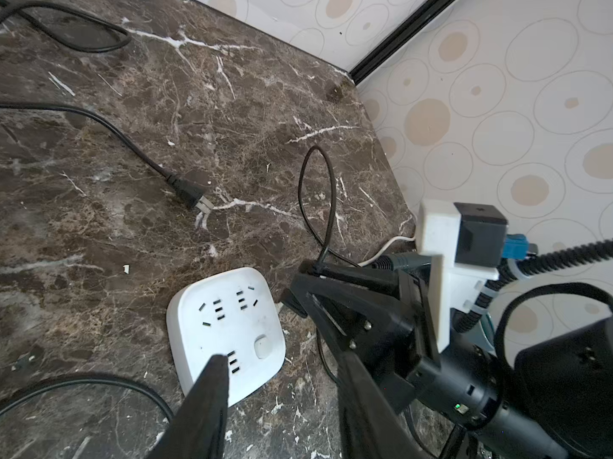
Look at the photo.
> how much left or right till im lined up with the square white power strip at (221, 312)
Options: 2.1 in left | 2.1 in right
2.1 in left
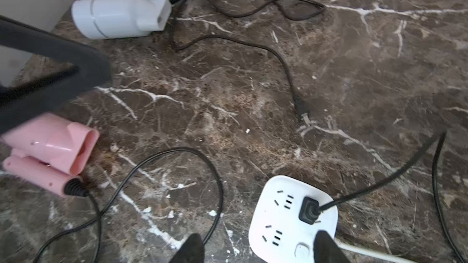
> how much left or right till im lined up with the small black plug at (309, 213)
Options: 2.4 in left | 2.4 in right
2.4 in right
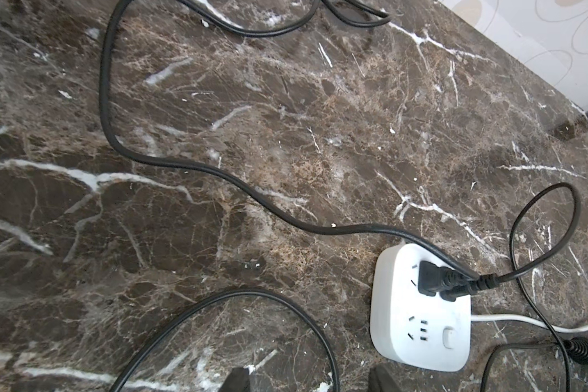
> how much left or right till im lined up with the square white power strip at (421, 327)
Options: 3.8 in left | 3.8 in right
3.8 in right
